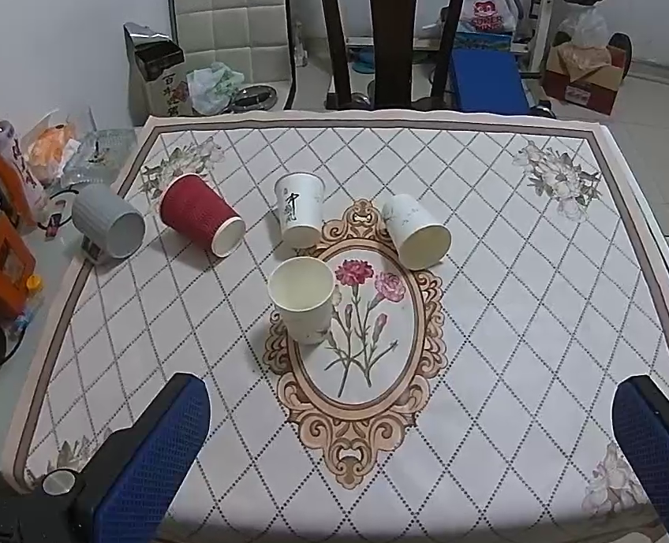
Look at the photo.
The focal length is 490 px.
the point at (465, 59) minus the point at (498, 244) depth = 123.2 centimetres
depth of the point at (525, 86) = 218.2 centimetres
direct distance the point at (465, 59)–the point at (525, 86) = 49.9 centimetres
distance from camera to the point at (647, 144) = 190.9 centimetres
